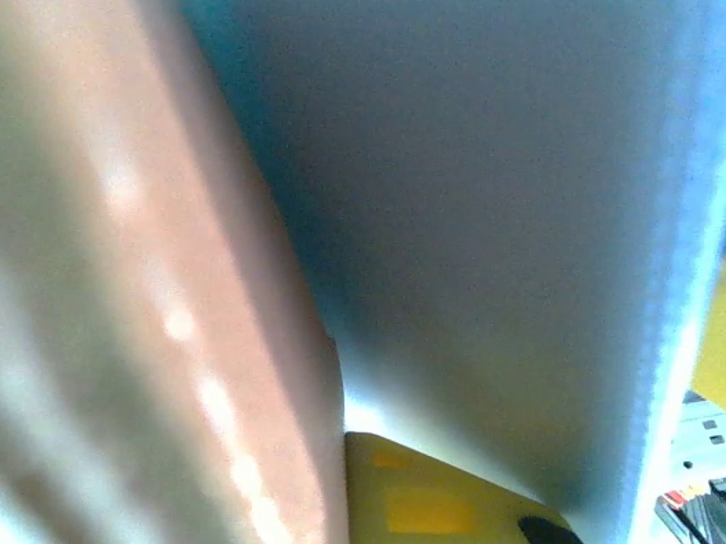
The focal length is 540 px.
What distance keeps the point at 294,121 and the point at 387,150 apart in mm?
13

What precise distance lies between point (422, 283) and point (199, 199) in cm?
3.2

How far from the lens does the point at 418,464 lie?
78 mm

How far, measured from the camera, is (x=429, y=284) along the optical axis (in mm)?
75

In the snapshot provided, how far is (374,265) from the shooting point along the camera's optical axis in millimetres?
77

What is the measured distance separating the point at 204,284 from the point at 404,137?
29 millimetres

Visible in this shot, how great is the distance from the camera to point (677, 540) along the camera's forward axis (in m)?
0.799

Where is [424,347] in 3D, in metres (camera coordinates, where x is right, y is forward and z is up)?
(0.009, 0.083, -0.011)

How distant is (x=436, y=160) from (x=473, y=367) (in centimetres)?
3.2

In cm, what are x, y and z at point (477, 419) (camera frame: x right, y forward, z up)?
(1.8, 8.7, -2.3)

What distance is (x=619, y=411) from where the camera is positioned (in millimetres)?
73

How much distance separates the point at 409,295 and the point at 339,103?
29mm

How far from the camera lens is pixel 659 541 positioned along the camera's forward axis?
0.754m

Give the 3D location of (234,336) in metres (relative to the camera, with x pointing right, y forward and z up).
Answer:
(-0.015, 0.064, -0.008)

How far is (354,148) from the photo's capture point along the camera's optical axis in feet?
0.219

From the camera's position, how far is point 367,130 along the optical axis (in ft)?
0.212

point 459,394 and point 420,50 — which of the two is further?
point 459,394

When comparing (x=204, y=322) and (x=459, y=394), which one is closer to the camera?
(x=204, y=322)

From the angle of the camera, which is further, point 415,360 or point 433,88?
point 415,360

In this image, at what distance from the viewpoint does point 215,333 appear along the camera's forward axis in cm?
6.3

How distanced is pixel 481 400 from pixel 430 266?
2.5cm
